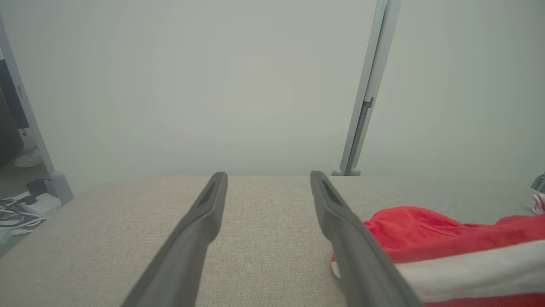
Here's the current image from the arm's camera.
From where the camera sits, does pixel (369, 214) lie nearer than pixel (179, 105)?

Yes

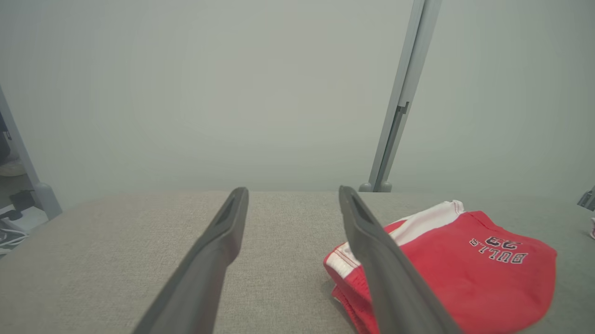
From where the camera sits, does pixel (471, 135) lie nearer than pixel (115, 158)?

No

